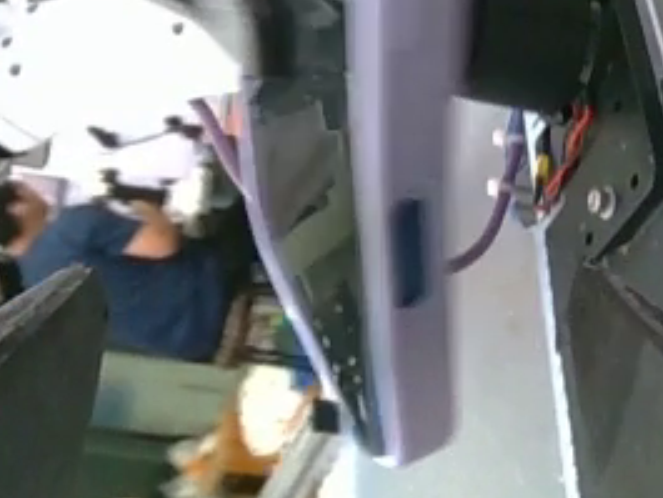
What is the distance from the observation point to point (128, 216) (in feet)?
10.04

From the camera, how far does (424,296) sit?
0.444 ft

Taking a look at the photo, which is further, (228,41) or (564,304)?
(564,304)

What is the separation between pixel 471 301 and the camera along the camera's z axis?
56.6 cm

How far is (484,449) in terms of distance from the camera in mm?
510

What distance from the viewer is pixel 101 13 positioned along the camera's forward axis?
449 mm

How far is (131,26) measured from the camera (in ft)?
1.45

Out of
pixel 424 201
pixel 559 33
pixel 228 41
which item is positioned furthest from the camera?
pixel 559 33

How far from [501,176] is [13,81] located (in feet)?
0.85

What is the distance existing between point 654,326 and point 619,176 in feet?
0.96

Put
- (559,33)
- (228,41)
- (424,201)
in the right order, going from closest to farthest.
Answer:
(424,201) → (228,41) → (559,33)

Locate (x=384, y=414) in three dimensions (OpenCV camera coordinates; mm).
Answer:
(8, 25, 153)

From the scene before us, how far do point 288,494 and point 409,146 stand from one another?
83.7 centimetres

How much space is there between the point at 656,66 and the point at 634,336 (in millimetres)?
306

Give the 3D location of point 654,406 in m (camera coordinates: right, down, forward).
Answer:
(0.035, 0.017, 0.108)

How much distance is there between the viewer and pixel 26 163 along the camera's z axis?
528 millimetres

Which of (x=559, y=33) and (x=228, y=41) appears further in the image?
(x=559, y=33)

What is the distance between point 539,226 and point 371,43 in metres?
0.38

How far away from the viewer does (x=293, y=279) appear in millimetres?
186

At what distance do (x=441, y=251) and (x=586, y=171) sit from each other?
0.31 m

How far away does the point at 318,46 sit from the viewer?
0.15 m

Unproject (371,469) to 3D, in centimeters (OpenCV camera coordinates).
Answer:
(2.9, 15.5, 71.5)
